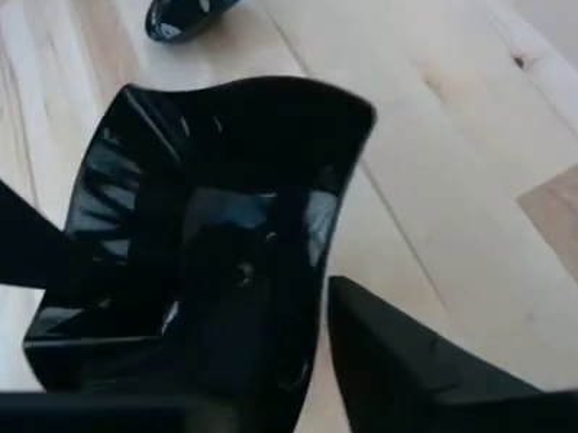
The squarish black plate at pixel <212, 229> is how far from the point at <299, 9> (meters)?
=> 0.175 metres.
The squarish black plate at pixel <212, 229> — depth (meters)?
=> 0.133 metres.
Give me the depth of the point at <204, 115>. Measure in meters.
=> 0.132 metres.
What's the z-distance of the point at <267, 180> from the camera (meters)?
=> 0.128 metres.
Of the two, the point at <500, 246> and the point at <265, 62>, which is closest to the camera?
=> The point at <500, 246>.
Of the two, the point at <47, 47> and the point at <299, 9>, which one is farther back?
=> The point at <47, 47>.
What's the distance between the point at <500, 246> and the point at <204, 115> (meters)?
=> 0.125 metres.
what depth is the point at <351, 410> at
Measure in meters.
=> 0.090 metres.
